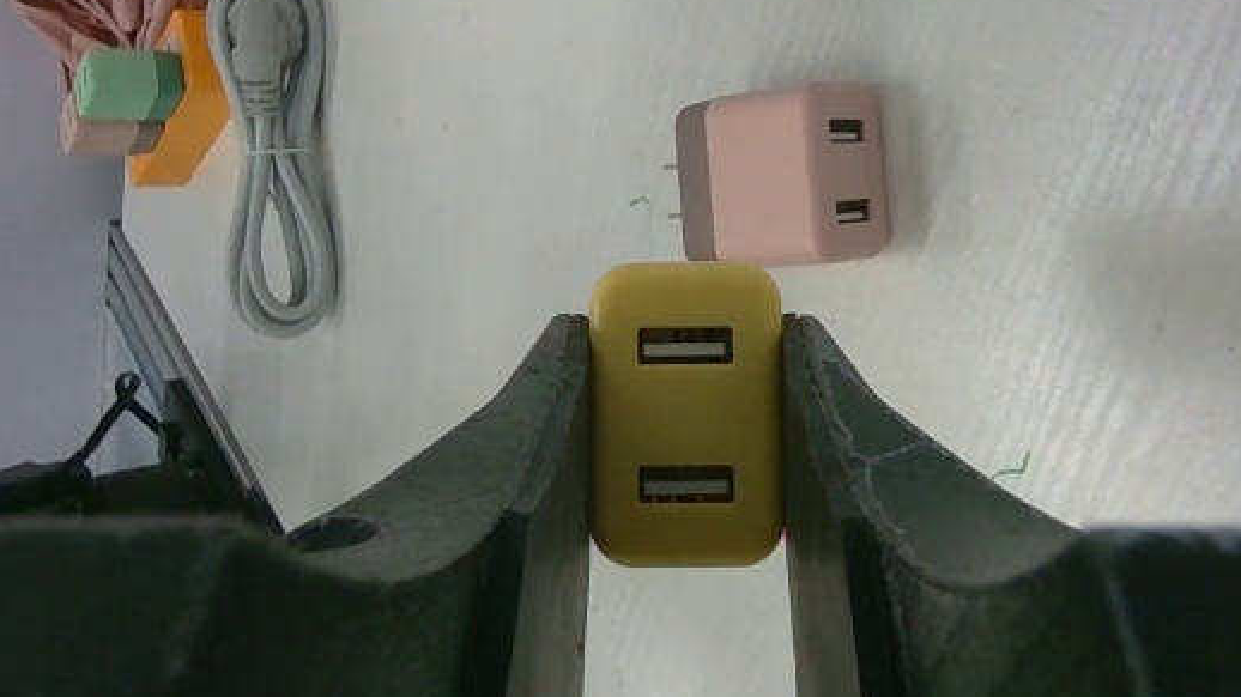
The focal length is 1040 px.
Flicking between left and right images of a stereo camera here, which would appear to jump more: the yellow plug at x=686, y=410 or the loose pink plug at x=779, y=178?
the yellow plug
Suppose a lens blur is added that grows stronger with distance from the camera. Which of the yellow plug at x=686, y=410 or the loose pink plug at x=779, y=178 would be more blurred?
the loose pink plug
